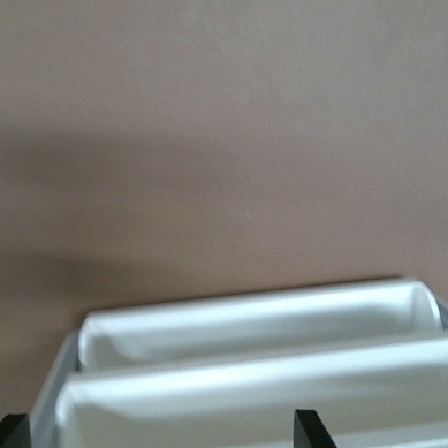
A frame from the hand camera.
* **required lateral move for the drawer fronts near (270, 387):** right
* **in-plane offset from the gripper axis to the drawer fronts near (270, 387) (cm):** 5.8 right, then 3.1 down
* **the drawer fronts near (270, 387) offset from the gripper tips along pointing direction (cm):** 10.9
